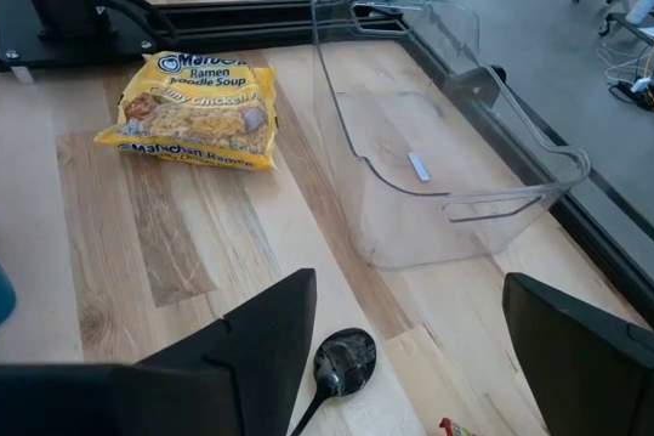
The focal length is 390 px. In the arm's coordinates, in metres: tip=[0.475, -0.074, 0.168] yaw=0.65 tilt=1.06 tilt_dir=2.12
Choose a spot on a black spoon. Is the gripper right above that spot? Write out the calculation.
Black spoon: at (346, 356)
Going straight down, the gripper lands at: (340, 429)
Offset right in the picture ≈ 0.000 m
Offset up in the picture ≈ 0.043 m
Picture right, in the arm's axes = (cos(yaw), sin(yaw)) = (cos(0.65), sin(0.65)) = (0.796, 0.605)
Picture up, in the arm's axes = (-sin(yaw), cos(yaw)) = (-0.605, 0.796)
Move = offset right × picture right + offset up × picture up = 0.000 × (0.796, 0.605) + 0.043 × (-0.605, 0.796) = (-0.026, 0.034) m
New position = tip + move = (0.475, -0.074) + (-0.026, 0.034) = (0.449, -0.040) m
Distance to move = √((-0.026)² + 0.034²) = 0.043 m
Lined up (within 0.02 m)? 0.043 ≥ 0.02, so no
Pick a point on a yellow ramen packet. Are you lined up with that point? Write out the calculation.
Yellow ramen packet: at (198, 98)
Going straight down, the gripper lands at: (340, 429)
Offset right in the picture ≈ -0.142 m
Offset up in the picture ≈ 0.238 m
Picture right, in the arm's axes = (cos(yaw), sin(yaw)) = (cos(0.65), sin(0.65)) = (0.796, 0.605)
Picture up, in the arm's axes = (-sin(yaw), cos(yaw)) = (-0.605, 0.796)
Move = offset right × picture right + offset up × picture up = -0.142 × (0.796, 0.605) + 0.238 × (-0.605, 0.796) = (-0.257, 0.104) m
New position = tip + move = (0.475, -0.074) + (-0.257, 0.104) = (0.218, 0.030) m
Distance to move = √((-0.257)² + 0.104²) = 0.277 m
Lined up (within 0.02 m)? 0.277 ≥ 0.02, so no
